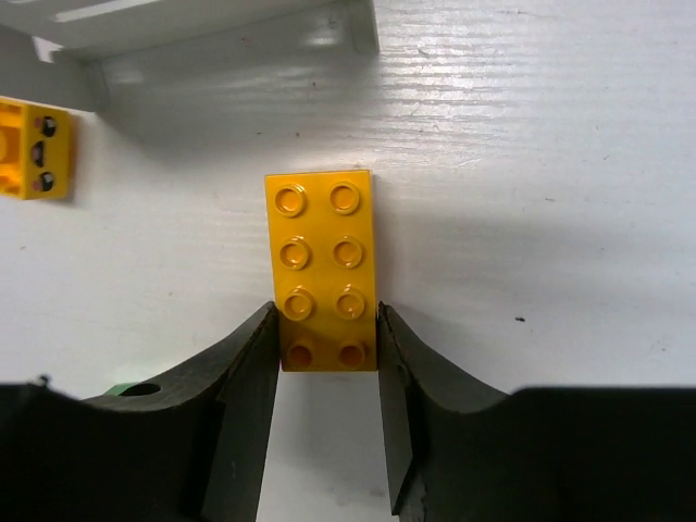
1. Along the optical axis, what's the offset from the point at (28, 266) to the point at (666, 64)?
About -0.042 m.
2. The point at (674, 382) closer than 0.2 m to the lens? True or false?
True.
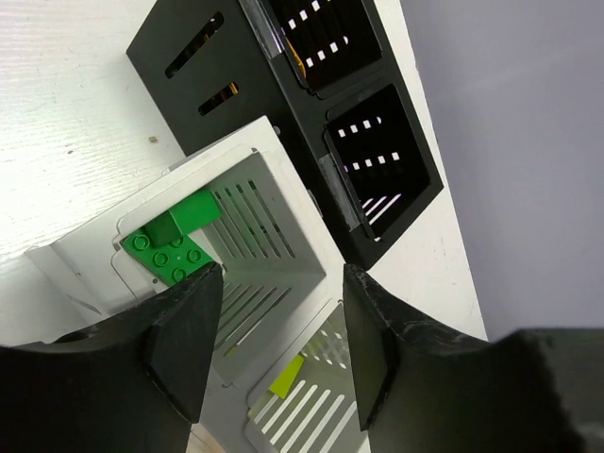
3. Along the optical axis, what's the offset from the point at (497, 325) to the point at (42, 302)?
About -0.395 m.
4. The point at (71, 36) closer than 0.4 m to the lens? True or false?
True.
